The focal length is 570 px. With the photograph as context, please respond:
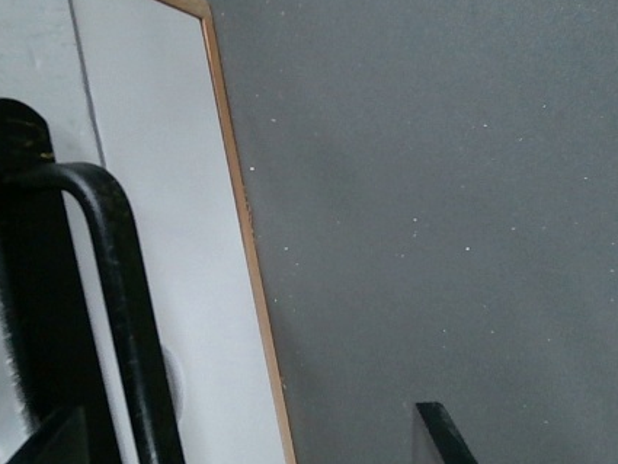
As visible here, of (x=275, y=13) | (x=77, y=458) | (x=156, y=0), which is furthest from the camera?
(x=275, y=13)

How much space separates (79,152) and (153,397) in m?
0.087

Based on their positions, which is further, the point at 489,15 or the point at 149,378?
the point at 489,15

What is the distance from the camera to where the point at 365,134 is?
290 mm

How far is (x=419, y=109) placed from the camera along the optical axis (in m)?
0.280

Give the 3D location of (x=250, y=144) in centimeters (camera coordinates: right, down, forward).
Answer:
(-3.2, -4.8, 30.9)

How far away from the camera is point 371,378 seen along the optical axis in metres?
0.309

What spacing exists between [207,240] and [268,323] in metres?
0.077

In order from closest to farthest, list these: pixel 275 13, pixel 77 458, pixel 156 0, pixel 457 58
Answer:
pixel 77 458
pixel 156 0
pixel 457 58
pixel 275 13

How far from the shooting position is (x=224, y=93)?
1.003 ft

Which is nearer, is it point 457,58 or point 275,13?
point 457,58

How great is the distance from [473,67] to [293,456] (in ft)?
0.765

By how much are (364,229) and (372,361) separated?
72 millimetres

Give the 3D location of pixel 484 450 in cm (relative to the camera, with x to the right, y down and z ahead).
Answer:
(9.2, 11.4, 29.7)

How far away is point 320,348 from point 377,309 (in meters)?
0.040

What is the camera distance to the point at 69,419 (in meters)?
0.140

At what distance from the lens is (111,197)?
151 mm

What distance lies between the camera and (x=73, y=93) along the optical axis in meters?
0.188

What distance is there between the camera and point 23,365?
15.1 cm

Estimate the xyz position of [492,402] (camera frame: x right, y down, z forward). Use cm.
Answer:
(9.4, 8.7, 29.2)

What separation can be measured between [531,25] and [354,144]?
0.098 m

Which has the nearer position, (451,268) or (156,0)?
(156,0)

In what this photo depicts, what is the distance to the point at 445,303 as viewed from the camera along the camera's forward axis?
29.1 centimetres
